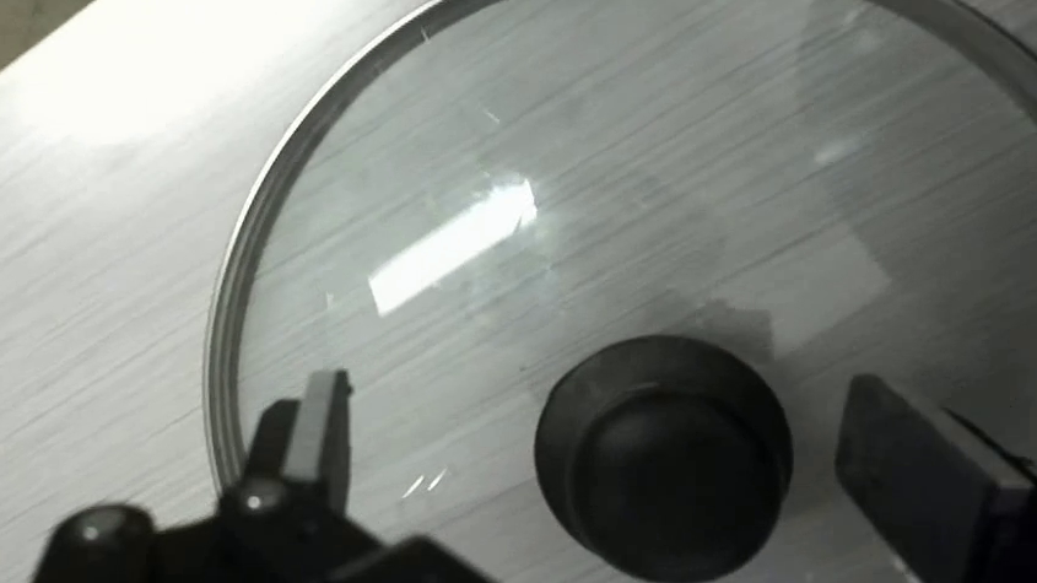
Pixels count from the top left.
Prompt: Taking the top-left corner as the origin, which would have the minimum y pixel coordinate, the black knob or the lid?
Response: the lid

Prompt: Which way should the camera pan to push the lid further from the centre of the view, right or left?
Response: left

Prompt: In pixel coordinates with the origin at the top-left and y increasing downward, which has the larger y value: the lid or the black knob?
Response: the black knob

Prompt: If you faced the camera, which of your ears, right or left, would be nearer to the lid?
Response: left

